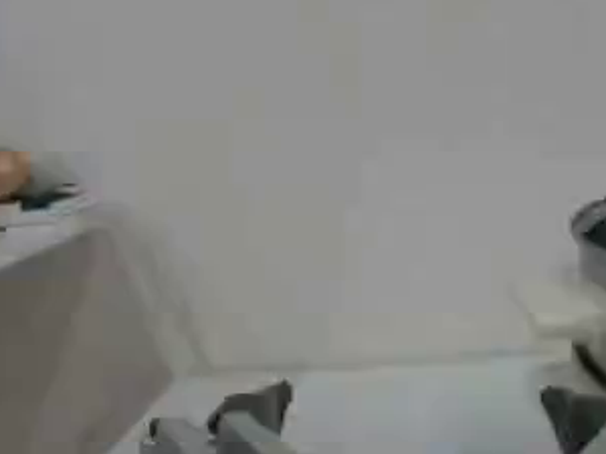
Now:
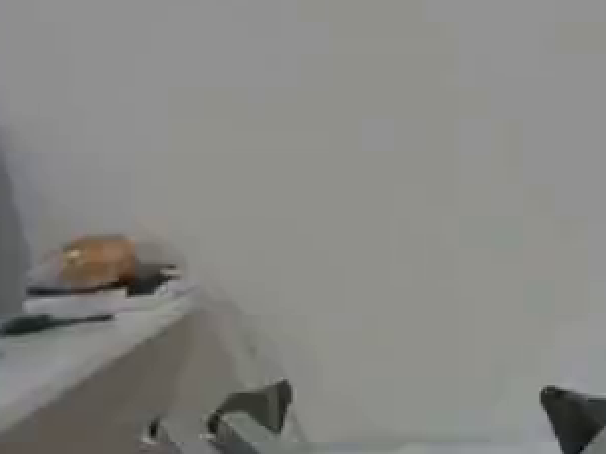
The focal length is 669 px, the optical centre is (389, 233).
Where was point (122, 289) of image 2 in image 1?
[14, 204]
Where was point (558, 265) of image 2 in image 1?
[457, 192]
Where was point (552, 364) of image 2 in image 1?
[448, 288]
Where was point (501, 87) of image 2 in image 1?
[408, 14]
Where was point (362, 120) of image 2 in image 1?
[269, 40]
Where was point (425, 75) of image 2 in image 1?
out of view
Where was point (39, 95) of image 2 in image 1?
out of view
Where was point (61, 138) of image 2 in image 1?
out of view
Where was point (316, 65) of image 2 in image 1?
out of view
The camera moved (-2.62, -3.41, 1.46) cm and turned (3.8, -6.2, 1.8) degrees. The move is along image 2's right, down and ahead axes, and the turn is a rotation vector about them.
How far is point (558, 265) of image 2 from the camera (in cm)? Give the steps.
In image 1: (457, 192)
Lens distortion: small
Corrected for the turn = (457, 192) rotated by (-3.8, 6.2, -1.8) degrees = (530, 233)
Shift in y = 233 − 265 = -32 px
Pixels from centre = 233 − 233 = 0 px
Depth = (focal length × move down − pixels from centre × move ahead) ÷ shift = (669 × (-3.41) − 0 × 1.46) ÷ (-32) = (-2281.29 − 0) ÷ (-32) = -2281.29 ÷ (-32) = 71.3 cm
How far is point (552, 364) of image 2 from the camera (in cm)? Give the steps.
In image 1: (448, 288)
Lens distortion: small
Corrected for the turn = (448, 288) rotated by (-3.8, 6.2, -1.8) degrees = (525, 331)
Shift in y = 331 − 364 = -33 px
Pixels from centre = 331 − 233 = 98 px
Depth = (focal length × move down − pixels from centre × move ahead) ÷ shift = (669 × (-3.41) − 98 × 1.46) ÷ (-33) = (-2281.29 − 143.08) ÷ (-33) = -2424.37 ÷ (-33) = 73.5 cm
